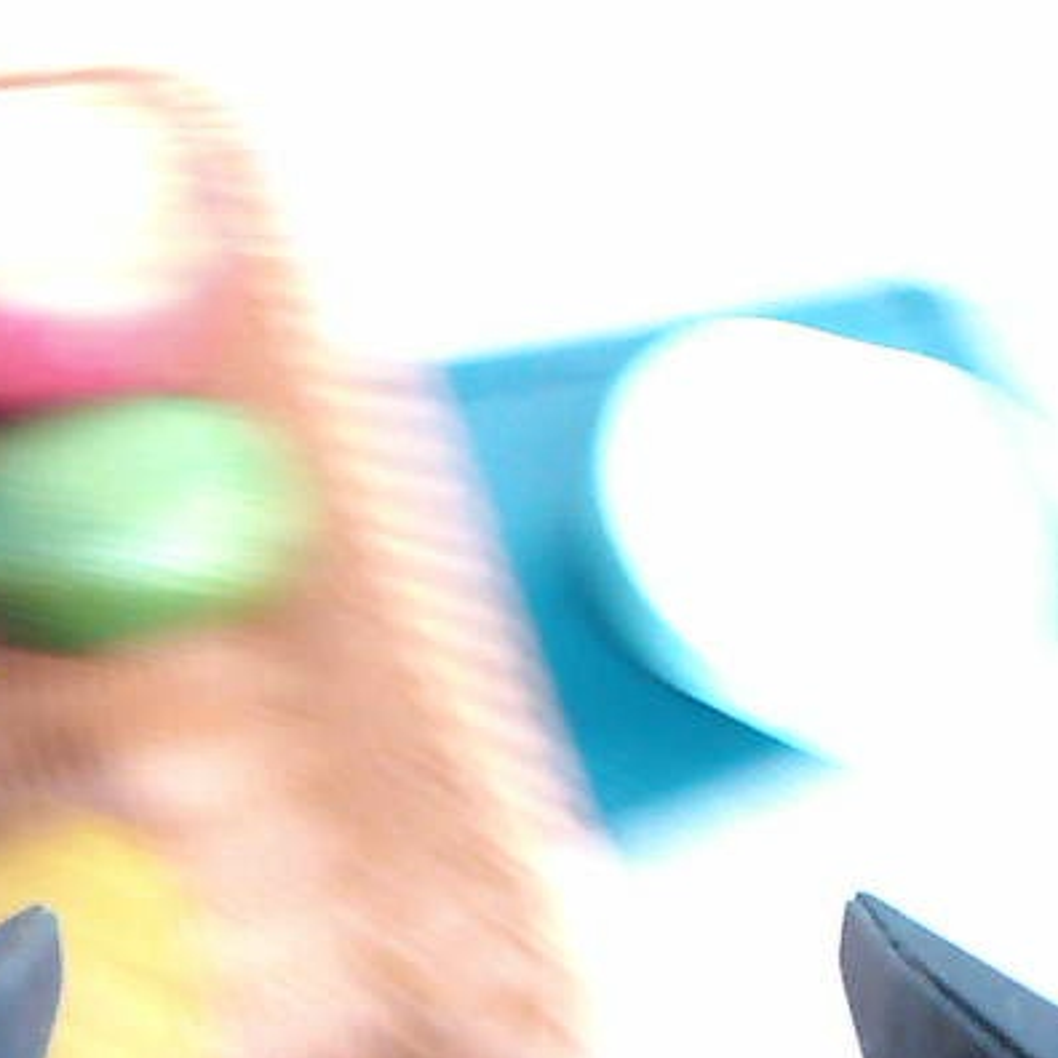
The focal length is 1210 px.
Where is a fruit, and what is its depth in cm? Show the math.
Pixel: (89, 527)
Edge pixels: (79, 407), (135, 635)
Apparent size = √((135 − 79)² + (635 − 407)²) = 235 px
True size ≈ 5.3 cm
Depth = focal length × true size / apparent size = 1210 × 5.3 / 235 = 27.3 cm
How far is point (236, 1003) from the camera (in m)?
0.29
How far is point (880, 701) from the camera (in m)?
0.33
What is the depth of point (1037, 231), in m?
0.50
